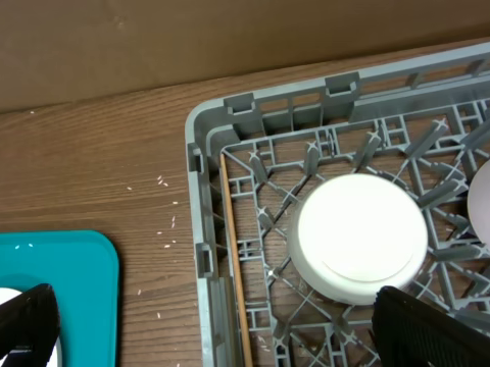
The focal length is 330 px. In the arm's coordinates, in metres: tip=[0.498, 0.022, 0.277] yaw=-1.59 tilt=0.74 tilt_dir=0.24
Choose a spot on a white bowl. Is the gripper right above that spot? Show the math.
White bowl: pixel (356, 236)
Spot straight below the gripper: (273, 284)
Error right in the image: about 0.073 m
Error up in the image: about 0.039 m
Image right, in the arm's axes = (cos(yaw), sin(yaw)) = (cos(-1.59), sin(-1.59)) = (-0.019, -1.000)
Image up, in the arm's axes = (-sin(yaw), cos(yaw)) = (1.000, -0.019)
Move = error right * image right + error up * image up = 0.073 * (-0.019, -1.000) + 0.039 * (1.000, -0.019) = (0.038, -0.074) m
Target = tip + move = (0.498, 0.022) + (0.038, -0.074) = (0.536, -0.052) m
Distance to move = sqrt(0.038^2 + (-0.074)^2) = 0.083 m
Lined up (within 0.02 m)? 0.083 >= 0.02, so no
